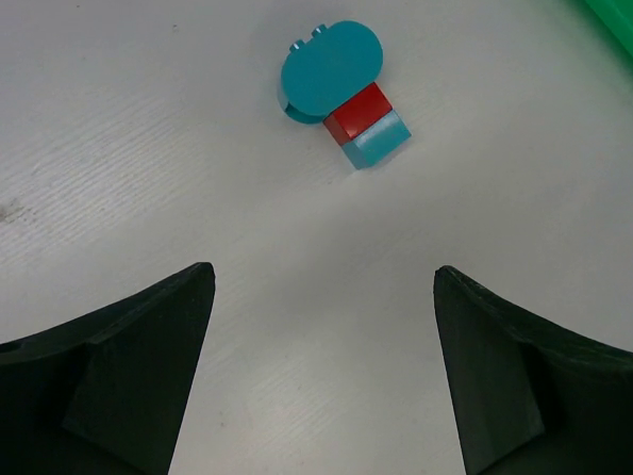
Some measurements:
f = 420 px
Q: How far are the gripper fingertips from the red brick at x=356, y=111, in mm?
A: 120 mm away.
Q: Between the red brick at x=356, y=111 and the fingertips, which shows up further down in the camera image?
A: In the camera image, the fingertips appear further down.
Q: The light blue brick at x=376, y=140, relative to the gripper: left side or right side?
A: Hmm, right.
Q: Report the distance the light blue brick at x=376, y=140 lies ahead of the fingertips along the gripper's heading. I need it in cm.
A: About 10.8 cm, forward only.
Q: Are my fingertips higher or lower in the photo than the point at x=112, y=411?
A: The fingertips are higher in the photo.
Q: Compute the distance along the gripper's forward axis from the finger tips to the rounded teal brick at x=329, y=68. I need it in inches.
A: Estimated 5.2 in.
